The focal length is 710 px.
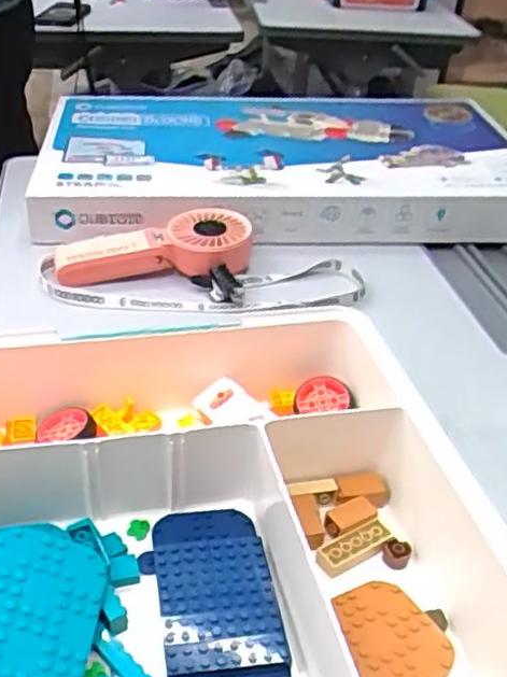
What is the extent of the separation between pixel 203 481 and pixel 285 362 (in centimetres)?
11.9

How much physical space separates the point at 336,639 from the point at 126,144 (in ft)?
1.993

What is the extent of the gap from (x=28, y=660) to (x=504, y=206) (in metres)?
0.621

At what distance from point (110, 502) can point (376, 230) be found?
0.437 meters

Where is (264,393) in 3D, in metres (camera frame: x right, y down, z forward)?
(0.008, 0.041, 0.520)

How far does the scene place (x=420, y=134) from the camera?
2.865ft

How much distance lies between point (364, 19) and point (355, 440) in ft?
5.248

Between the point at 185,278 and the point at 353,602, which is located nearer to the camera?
the point at 353,602

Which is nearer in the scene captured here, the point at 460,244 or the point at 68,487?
the point at 68,487

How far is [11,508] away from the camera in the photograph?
0.403m

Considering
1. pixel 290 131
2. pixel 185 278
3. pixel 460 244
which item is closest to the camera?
pixel 185 278

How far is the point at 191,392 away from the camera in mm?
506

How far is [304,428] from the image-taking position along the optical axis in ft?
1.408

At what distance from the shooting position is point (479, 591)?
385 mm

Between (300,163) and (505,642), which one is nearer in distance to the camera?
(505,642)

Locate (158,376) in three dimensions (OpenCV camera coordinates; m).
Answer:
(-0.067, 0.027, 0.497)

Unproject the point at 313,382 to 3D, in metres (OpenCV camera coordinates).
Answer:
(0.042, 0.032, 0.504)

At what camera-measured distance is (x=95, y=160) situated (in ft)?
2.515

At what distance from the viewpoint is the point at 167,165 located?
0.755 meters

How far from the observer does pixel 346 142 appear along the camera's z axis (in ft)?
2.776

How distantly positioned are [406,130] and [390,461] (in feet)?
1.804

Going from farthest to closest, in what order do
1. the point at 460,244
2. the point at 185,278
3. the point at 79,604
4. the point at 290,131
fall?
the point at 290,131 > the point at 460,244 > the point at 185,278 > the point at 79,604

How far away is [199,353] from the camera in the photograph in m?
0.494
